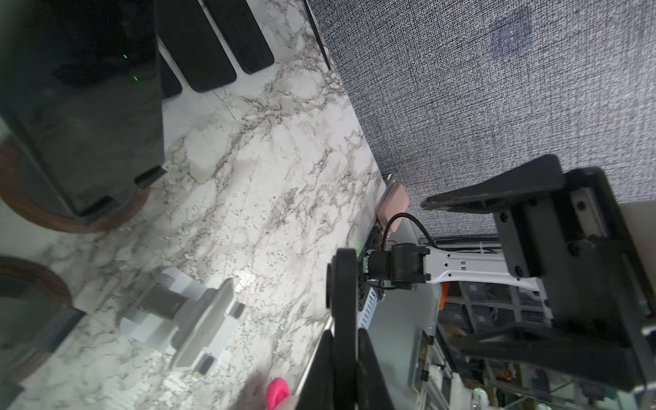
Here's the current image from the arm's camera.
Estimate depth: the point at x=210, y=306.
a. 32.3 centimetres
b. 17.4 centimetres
b

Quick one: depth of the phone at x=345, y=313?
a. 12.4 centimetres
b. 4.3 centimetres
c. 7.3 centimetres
c

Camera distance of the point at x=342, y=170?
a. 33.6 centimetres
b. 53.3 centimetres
b

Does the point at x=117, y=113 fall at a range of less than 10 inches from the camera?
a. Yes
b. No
a

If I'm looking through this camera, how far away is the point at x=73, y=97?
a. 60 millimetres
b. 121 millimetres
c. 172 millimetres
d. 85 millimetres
b

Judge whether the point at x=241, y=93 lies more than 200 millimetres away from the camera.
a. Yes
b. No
a

